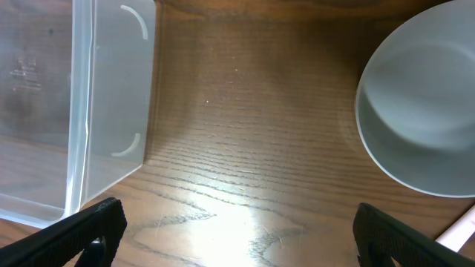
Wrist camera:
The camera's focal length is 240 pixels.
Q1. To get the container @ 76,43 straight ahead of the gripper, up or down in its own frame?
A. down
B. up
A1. B

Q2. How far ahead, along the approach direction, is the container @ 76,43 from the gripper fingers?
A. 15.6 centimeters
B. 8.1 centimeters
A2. B

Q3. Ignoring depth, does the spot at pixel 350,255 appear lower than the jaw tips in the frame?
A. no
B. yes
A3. B

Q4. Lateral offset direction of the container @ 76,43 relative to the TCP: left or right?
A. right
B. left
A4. B

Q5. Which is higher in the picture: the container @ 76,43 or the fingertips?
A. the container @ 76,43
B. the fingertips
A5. A

